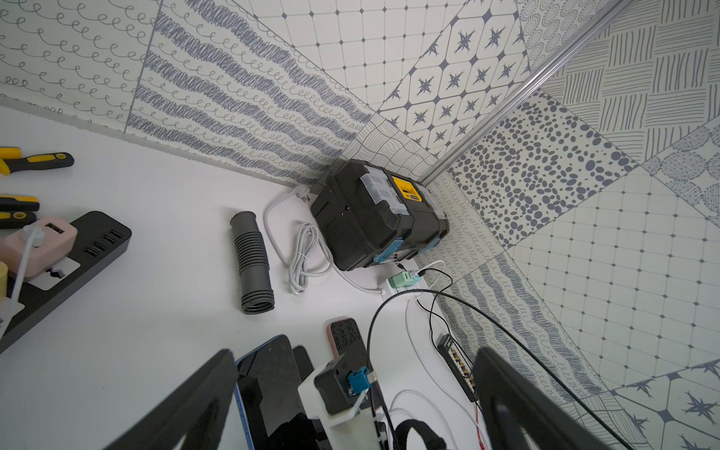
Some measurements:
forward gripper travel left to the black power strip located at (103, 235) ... 0.179m
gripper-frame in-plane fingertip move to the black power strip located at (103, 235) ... 0.279m left, 0.053m down
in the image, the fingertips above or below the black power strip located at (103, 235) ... below
